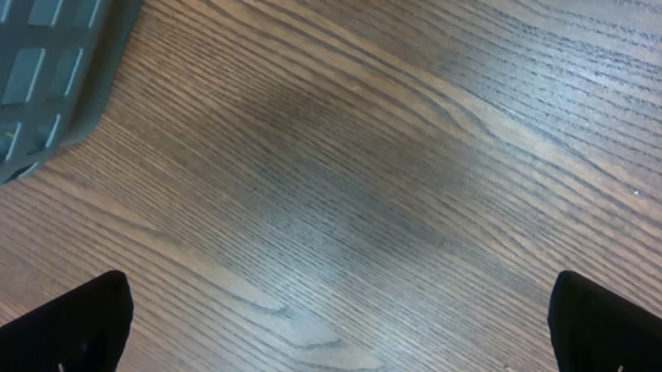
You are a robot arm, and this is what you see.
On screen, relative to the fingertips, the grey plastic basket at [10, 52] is higher.
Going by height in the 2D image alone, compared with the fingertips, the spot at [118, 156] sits higher.
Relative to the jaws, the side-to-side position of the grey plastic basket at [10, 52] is 12.5 centimetres to the left.
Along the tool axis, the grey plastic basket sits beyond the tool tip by 8.2 centimetres.
